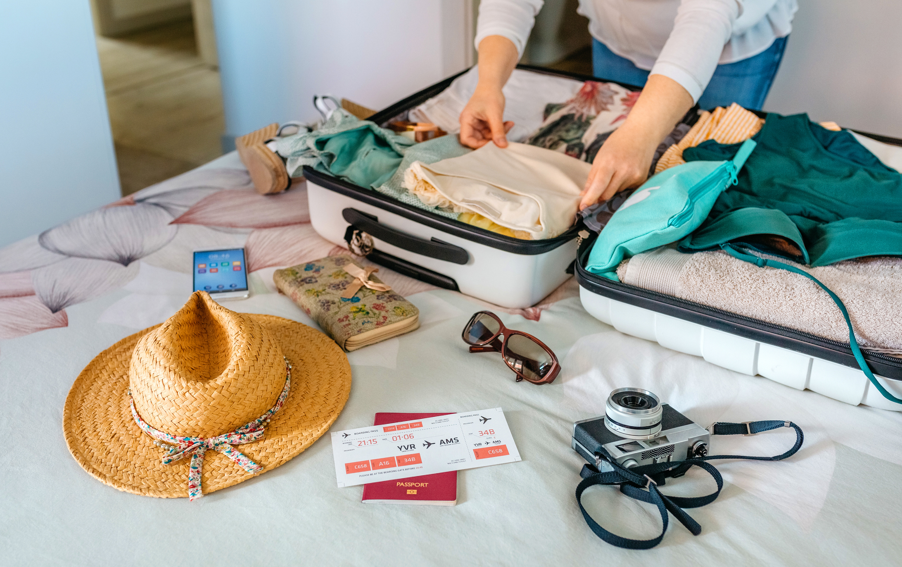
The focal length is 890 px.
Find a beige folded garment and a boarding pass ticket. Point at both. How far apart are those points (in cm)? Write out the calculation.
Beige folded garment: at (506, 187), depth ≈ 113.7 cm
Boarding pass ticket: at (422, 447), depth ≈ 92.7 cm
Difference in the image plane ≈ 31.2 cm
Depth difference = 113.7 - 92.7 = 21.0 cm
Total distance = √(difference in the image plane² + depth difference²) = √(31.2² + 21.0²) = 37.6 cm
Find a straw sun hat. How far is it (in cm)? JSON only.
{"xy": [203, 400], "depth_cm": 87.2}
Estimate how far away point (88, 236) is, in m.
1.299
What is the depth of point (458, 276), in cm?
117.2
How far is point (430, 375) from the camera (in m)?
1.027
